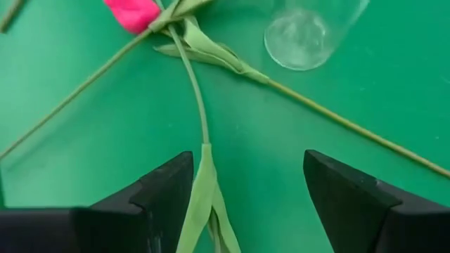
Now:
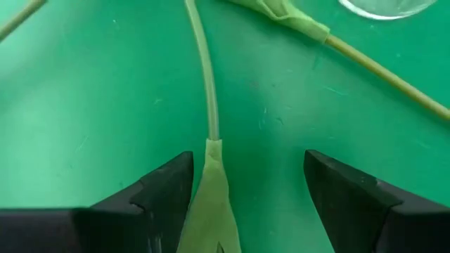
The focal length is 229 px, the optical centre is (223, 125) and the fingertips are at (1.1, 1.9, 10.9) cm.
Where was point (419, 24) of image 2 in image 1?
[324, 72]
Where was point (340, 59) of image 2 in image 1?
[279, 94]
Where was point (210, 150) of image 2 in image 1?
[204, 150]
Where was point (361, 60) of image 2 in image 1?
[291, 94]
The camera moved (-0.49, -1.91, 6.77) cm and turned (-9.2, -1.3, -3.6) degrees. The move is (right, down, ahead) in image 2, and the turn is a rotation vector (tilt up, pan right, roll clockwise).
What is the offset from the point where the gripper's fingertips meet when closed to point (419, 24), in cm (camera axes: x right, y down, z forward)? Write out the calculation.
Match in image 1: (324, 72)
Lens distortion: small
Without the rotation = (324, 72) rotated by (9.2, 1.3, 3.6) degrees = (340, 38)
Disparity in x = 340 - 419 = -79 px
Pixels from centre = 340 - 223 = 117 px
Depth = (focal length * move right - pixels from centre * move ahead) / disparity = (229 * (-0.49) - 117 * 6.77) / (-79) = (-112.21 - 792.09) / (-79) = -904.3 / (-79) = 11.4 cm
Right of the camera ~ 9.9 cm
Down from the camera ~ -5.1 cm
From the fingertips = (right, down, depth) - fingertips = (9.9, -5.1, 11.4) - (1.1, 1.9, 10.9) = (8.8, -7.0, 0.5) cm
Between the fingers? no
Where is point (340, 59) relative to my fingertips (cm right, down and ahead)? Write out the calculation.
Match in image 1: (279, 94)
Lens distortion: small
Without the rotation = (279, 94) rotated by (9.2, 1.3, 3.6) degrees = (290, 59)
Disparity in x = 290 - 340 = -50 px
Pixels from centre = 290 - 223 = 67 px
Depth = (focal length * move right - pixels from centre * move ahead) / disparity = (229 * (-0.49) - 67 * 6.77) / (-50) = (-112.21 - 453.59) / (-50) = -565.8 / (-50) = 11.3 cm
Right of the camera = (x - centre x) * depth / focal length = (340 - 223) * 11.3 / 229 = 5.8 cm
Down from the camera = (y - centre y) * depth / focal length = (59 - 125) * 11.3 / 229 = -3.3 cm
From the fingertips = (right, down, depth) - fingertips = (5.8, -3.3, 11.3) - (1.1, 1.9, 10.9) = (4.7, -5.2, 0.4) cm
Between the fingers? no
